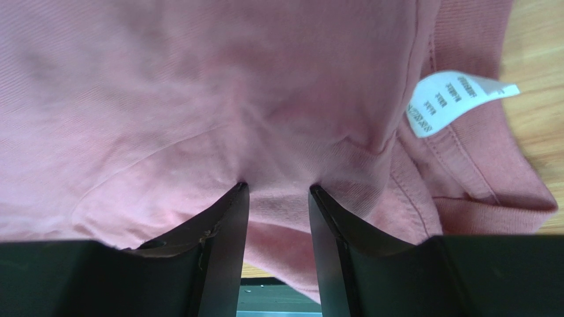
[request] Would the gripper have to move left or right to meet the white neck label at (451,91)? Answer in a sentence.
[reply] The lateral correction needed for the white neck label at (451,91) is to the right.
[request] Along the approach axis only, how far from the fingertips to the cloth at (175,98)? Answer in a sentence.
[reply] The approach depth from the fingertips to the cloth at (175,98) is about 10 mm.
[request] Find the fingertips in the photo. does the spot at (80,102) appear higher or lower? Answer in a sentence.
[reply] In the photo, the spot at (80,102) appears higher than the fingertips.
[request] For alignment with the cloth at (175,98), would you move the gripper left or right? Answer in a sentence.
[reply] Aligning the TCP with the cloth at (175,98) requires a shift to the left.
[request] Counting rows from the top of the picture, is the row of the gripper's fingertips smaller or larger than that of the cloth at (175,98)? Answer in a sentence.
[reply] The row number is larger for the gripper's fingertips.
